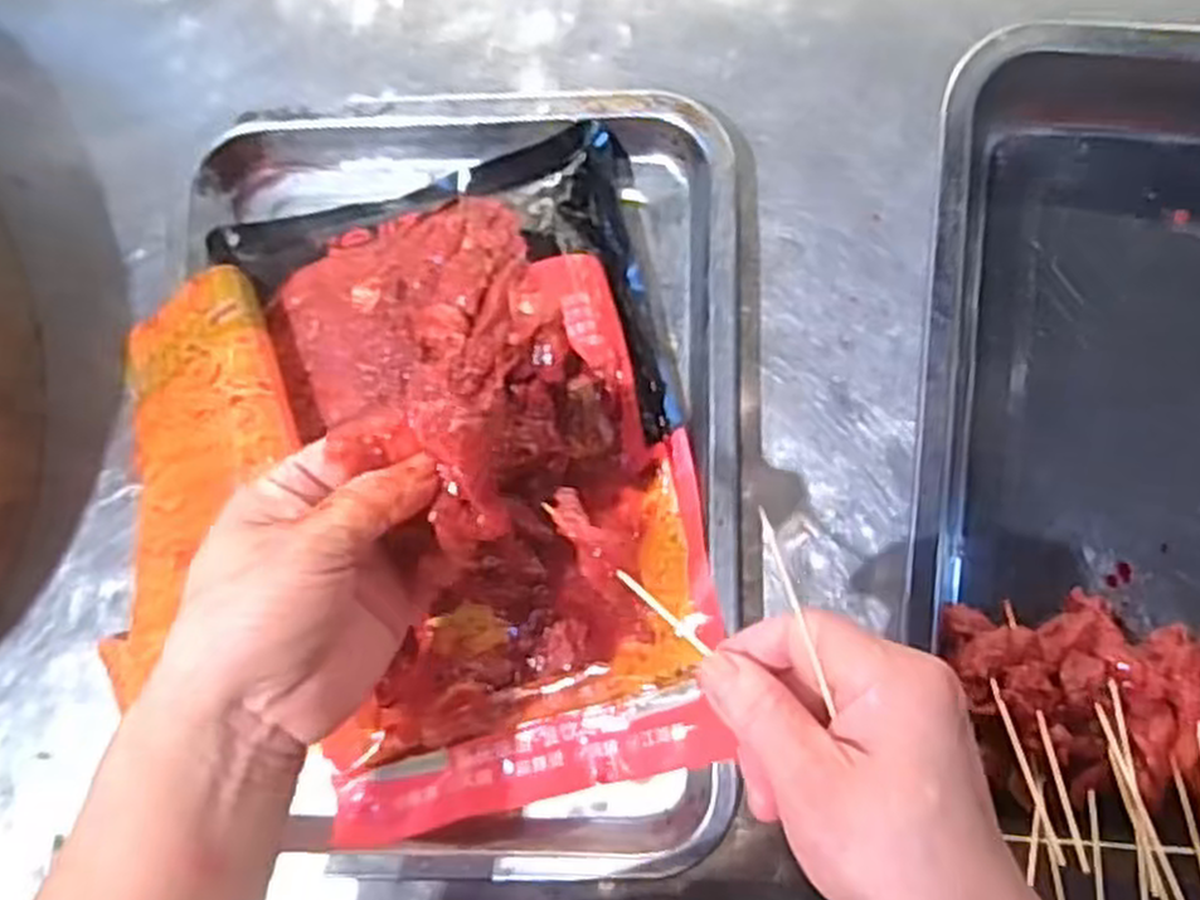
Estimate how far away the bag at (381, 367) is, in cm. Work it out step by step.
Edges: (313, 210), (459, 826)
Real span ≈ 28.1 cm
Apparent span = sqrt((459 - 313)^2 + (826 - 210)^2) = 633 px
Focal length ≈ 960 px
Distance = focal length * real span / apparent span = 960 * 28.1 / 633 = 42.6 cm
